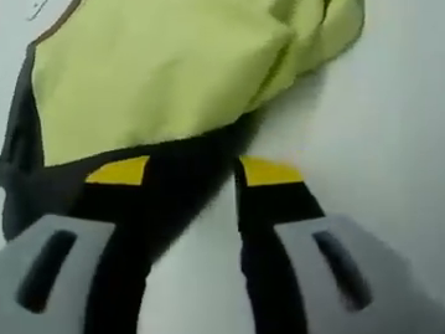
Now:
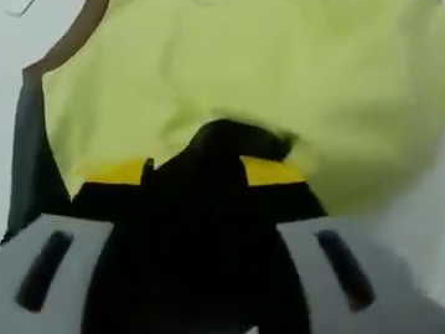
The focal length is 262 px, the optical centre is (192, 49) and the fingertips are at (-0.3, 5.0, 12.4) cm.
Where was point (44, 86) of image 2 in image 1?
[35, 54]
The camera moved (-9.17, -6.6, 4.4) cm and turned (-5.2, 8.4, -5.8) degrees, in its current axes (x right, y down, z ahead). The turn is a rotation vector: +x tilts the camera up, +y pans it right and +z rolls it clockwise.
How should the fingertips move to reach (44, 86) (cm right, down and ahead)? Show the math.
In image 1: (35, 54)
Lens distortion: too large to triangulate
Depth by eye ~ 18.6 cm
Right of the camera ~ -12.0 cm
Down from the camera ~ 3.0 cm
Offset = (right, down, depth) - fingertips = (-12.0, 3.0, 18.6) - (-0.3, 5.0, 12.4) = (-11.7, -2.0, 6.2) cm
Would closing now pinch that exact spot? no
